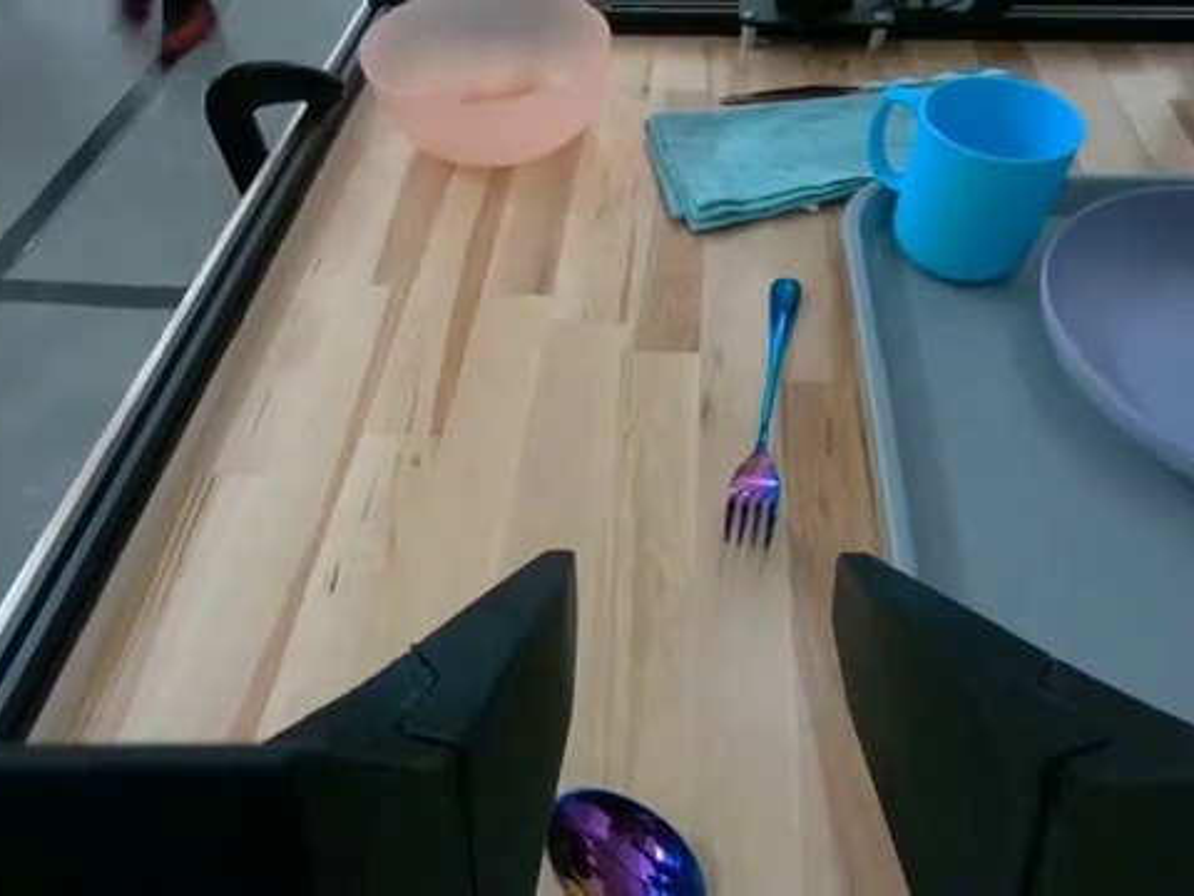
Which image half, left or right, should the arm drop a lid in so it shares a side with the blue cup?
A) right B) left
A) right
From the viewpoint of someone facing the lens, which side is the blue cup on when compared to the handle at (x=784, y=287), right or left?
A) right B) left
B) left
